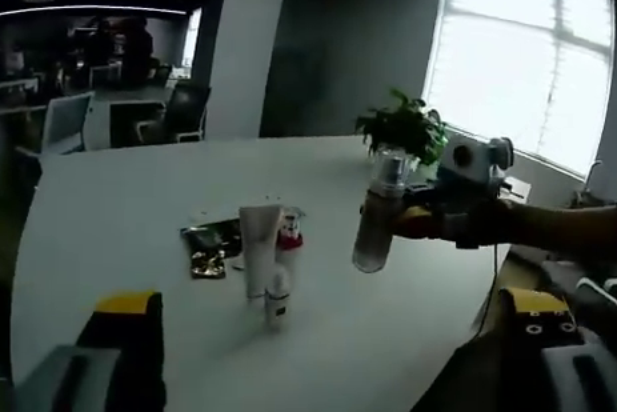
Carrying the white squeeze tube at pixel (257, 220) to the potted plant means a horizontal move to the right in the frame.
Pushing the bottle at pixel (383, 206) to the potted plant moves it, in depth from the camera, farther
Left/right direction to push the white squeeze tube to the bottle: right.
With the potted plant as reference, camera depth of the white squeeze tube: closer.
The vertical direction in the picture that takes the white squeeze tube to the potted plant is up.
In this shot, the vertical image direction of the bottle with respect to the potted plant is down.
